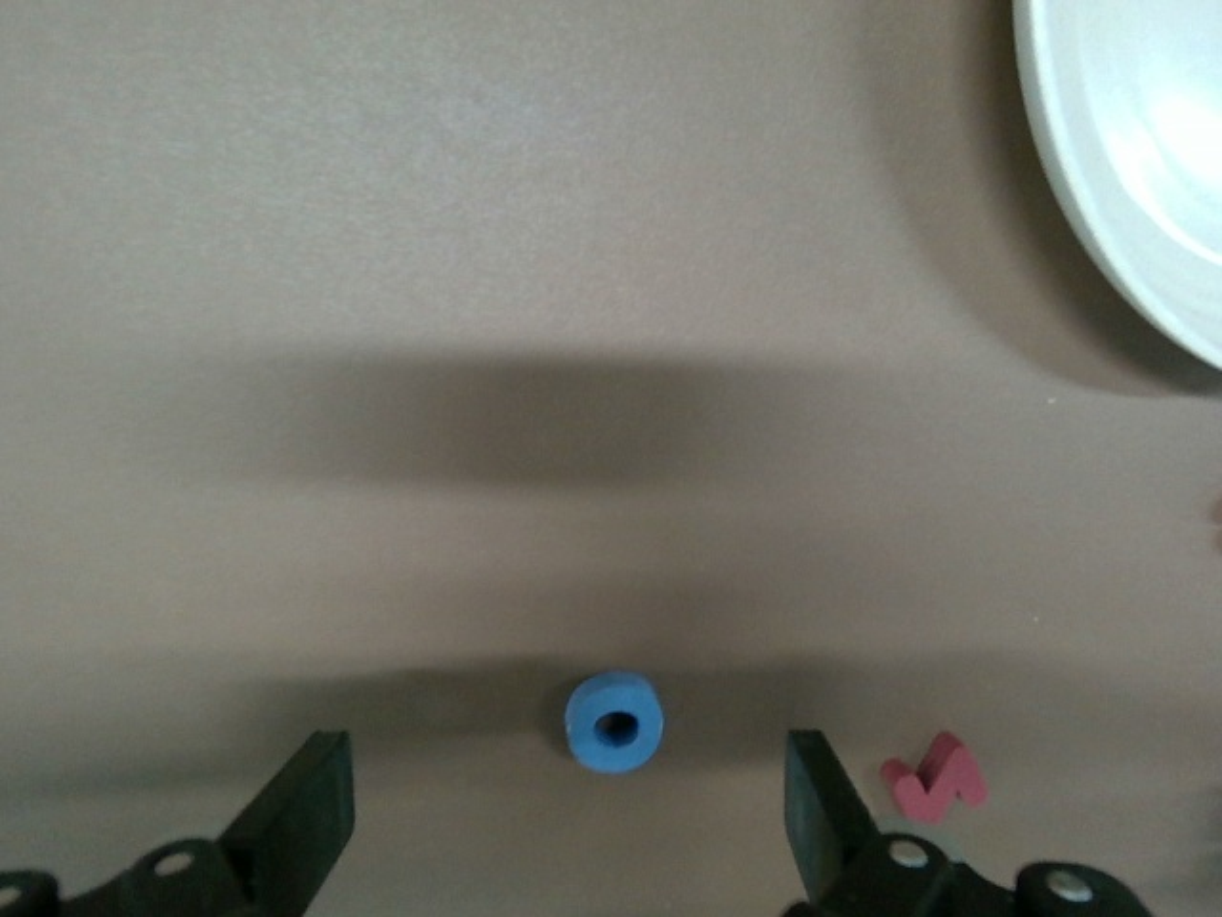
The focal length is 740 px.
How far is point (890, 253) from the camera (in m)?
0.18
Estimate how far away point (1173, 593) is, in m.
0.21
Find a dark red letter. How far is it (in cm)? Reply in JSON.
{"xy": [934, 780], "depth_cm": 20.7}
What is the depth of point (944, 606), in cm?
20.1
